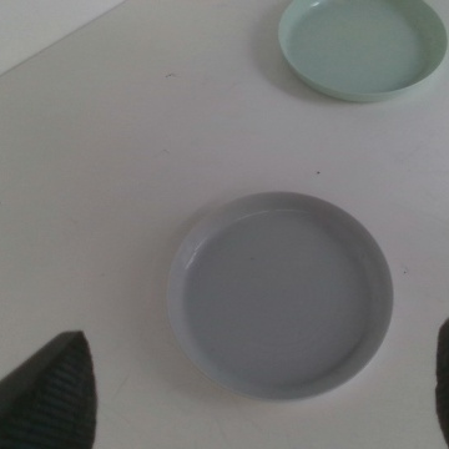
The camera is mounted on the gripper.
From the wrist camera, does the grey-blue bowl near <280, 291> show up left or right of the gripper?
Right

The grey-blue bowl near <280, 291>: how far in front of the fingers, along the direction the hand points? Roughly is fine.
0.34 m

